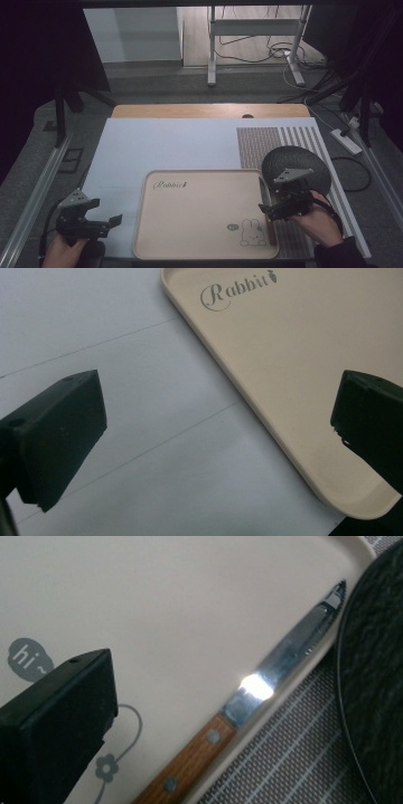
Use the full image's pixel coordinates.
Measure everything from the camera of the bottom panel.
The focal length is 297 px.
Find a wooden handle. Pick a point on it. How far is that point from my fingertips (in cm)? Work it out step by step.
Where the fingertips would meet: pixel (256, 657), depth ≈ 11.2 cm
Wooden handle: pixel (191, 759), depth ≈ 13.8 cm
Forward = object depth - fingertip depth = 13.8 - 11.2 = 2.6 cm
Right of the fingertips ≈ -2.9 cm
Down from the fingertips ≈ 5.0 cm
Total distance = sqrt(forward^2 + right^2 + down^2) = sqrt(2.6^2 + (-2.9)^2 + 5.0^2) = 6.3 cm
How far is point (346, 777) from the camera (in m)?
0.14
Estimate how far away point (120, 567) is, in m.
0.18
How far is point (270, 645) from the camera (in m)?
0.17
